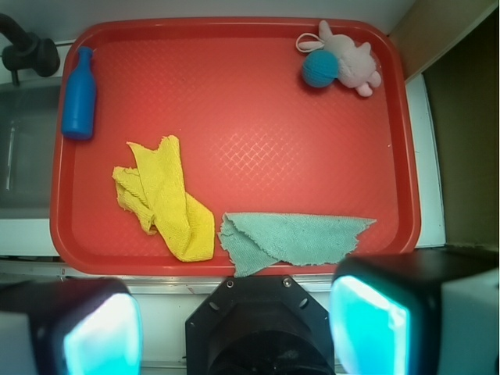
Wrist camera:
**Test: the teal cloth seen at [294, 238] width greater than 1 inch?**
yes

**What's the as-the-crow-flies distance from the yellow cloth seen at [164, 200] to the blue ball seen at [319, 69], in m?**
0.225 meters

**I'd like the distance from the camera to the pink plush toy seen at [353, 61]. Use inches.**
11.2 inches

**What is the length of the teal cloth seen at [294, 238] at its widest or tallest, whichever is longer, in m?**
0.154 meters

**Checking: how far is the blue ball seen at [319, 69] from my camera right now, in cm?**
27.8 centimeters

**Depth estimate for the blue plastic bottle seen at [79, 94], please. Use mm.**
286 millimeters

